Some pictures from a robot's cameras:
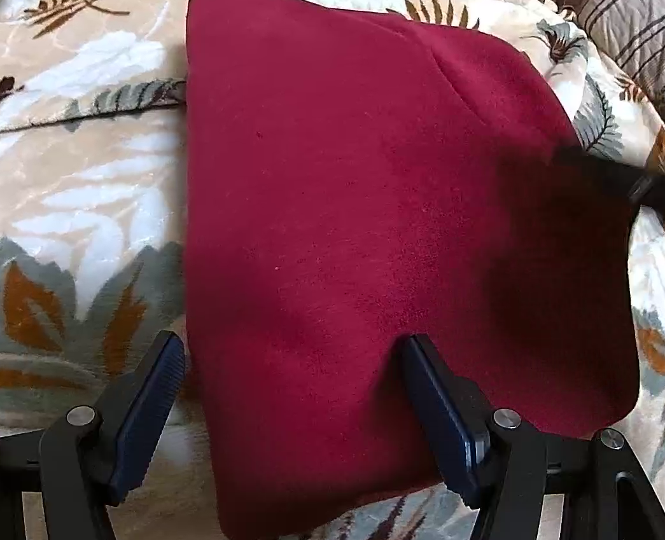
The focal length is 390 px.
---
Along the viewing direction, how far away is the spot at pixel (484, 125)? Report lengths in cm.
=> 16.2cm
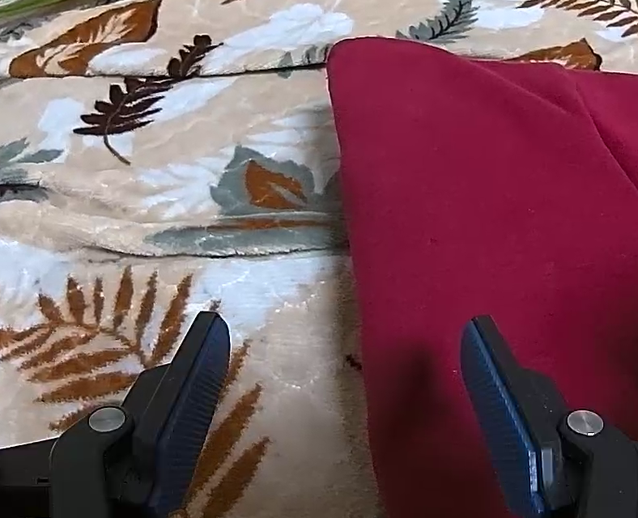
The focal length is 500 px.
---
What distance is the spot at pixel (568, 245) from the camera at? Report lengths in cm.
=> 16.8cm
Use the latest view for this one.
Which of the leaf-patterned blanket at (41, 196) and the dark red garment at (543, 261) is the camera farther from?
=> the leaf-patterned blanket
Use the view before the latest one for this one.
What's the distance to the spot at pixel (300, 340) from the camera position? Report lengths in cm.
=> 11.7cm
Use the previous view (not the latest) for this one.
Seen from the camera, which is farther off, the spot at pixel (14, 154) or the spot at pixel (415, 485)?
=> the spot at pixel (14, 154)
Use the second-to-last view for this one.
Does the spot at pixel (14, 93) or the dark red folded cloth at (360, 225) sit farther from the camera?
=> the spot at pixel (14, 93)
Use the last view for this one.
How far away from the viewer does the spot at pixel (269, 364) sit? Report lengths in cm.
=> 21.2cm
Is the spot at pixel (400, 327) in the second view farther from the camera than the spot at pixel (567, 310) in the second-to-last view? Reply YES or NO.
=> YES
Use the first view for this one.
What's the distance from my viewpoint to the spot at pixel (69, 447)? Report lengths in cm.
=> 5.9cm
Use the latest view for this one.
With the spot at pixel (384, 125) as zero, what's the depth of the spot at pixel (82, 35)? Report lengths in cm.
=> 19.9cm
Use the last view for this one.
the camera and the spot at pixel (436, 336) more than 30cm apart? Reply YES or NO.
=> NO
